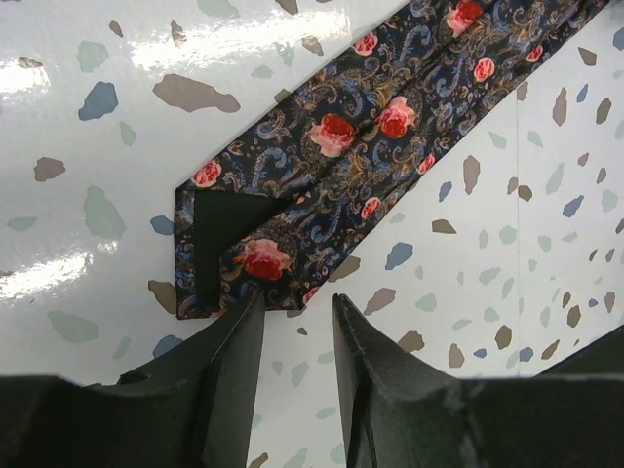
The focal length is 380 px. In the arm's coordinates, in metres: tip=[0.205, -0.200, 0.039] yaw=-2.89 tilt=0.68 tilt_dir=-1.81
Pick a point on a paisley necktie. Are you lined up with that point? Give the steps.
Paisley necktie: pixel (278, 209)
Spot straight below the gripper: (282, 281)
Gap right in the picture ≈ -0.001 m
Gap up in the picture ≈ 0.031 m
Picture right, in the arm's axes = (cos(yaw), sin(yaw)) = (cos(-2.89), sin(-2.89)) = (-0.969, -0.249)
Picture up, in the arm's axes = (-sin(yaw), cos(yaw)) = (0.249, -0.969)
Move = gap right · picture right + gap up · picture up = -0.001 · (-0.969, -0.249) + 0.031 · (0.249, -0.969) = (0.009, -0.030) m
Target = tip + move = (0.205, -0.200) + (0.009, -0.030) = (0.214, -0.230) m
Distance to move = √(0.009² + (-0.030)²) = 0.031 m
Lined up (within 0.02 m)? 0.031 ≥ 0.02, so no
